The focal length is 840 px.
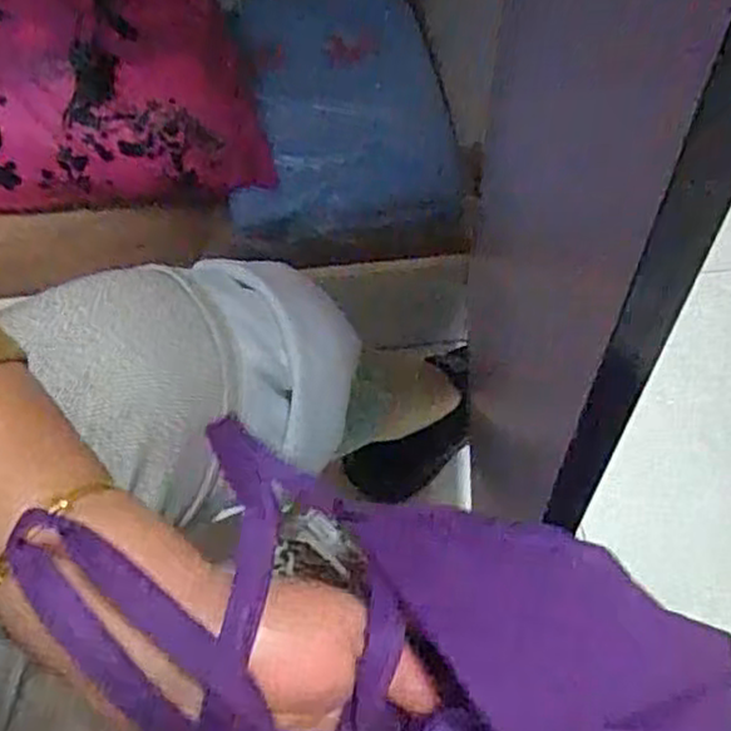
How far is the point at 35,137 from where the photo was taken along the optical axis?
2.515 ft

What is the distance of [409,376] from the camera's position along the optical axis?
0.751 meters

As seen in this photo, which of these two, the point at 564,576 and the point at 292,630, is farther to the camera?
the point at 564,576

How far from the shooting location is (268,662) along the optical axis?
28.9 cm

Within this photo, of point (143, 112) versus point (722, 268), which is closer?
point (143, 112)

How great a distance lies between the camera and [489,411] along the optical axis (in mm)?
733

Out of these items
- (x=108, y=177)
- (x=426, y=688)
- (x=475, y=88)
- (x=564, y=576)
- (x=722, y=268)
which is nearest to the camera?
(x=426, y=688)

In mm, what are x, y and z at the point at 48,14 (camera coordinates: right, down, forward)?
(-296, -328, 772)

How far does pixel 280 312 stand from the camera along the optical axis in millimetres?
491

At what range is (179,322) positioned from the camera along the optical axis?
42.9 centimetres

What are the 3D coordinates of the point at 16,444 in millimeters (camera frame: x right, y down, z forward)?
(-131, 30, 314)

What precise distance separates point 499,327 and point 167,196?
358 mm

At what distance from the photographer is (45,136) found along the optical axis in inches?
30.03

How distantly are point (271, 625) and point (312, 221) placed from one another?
22.06 inches

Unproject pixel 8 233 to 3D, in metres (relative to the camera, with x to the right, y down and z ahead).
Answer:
(-0.347, -0.128, 0.806)

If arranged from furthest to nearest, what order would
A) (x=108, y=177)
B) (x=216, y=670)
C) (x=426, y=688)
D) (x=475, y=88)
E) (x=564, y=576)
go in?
1. (x=108, y=177)
2. (x=475, y=88)
3. (x=564, y=576)
4. (x=426, y=688)
5. (x=216, y=670)

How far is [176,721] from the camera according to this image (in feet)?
0.862

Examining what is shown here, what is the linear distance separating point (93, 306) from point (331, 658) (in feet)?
0.717

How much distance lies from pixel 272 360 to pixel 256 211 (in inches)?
13.90

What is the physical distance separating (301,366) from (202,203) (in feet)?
1.156

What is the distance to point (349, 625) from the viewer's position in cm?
30.2

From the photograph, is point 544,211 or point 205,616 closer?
point 205,616

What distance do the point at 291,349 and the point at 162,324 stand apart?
0.087m
